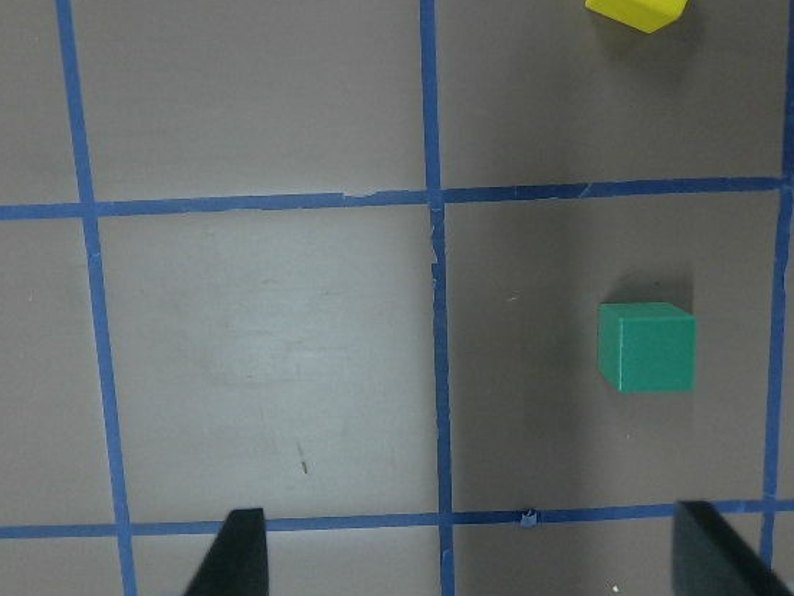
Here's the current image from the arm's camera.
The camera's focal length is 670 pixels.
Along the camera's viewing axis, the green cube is 42 cm out.
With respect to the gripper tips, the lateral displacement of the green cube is 13 cm to the right.
